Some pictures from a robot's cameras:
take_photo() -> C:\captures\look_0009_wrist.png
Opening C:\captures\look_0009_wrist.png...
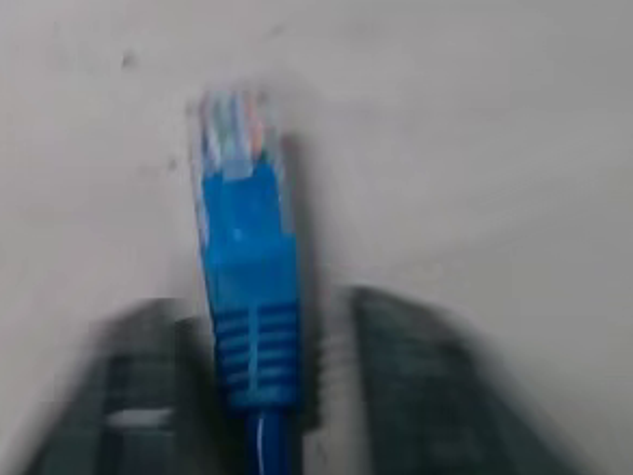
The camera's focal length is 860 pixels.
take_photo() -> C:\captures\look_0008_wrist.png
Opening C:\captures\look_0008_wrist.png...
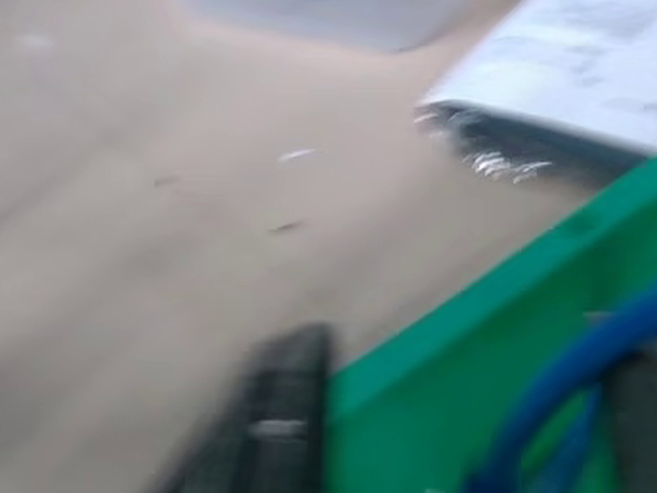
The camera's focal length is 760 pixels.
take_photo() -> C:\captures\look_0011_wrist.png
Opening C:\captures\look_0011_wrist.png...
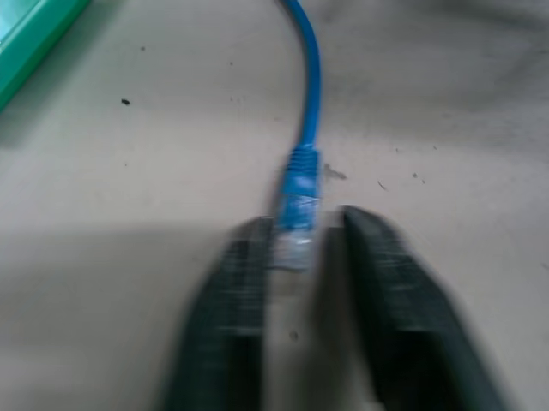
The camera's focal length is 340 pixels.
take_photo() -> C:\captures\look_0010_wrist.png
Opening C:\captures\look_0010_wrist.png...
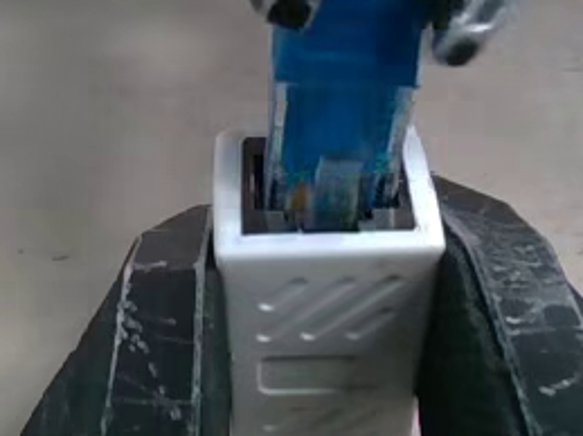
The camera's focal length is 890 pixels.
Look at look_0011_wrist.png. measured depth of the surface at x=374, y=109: 12 cm
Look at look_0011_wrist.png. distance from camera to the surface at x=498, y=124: 12 cm
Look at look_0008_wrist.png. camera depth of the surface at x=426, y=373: 17 cm
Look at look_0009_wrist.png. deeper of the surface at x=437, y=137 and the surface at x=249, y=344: the surface at x=437, y=137
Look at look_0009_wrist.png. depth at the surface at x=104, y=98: 12 cm
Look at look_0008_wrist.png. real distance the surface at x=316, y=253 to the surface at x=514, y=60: 12 cm
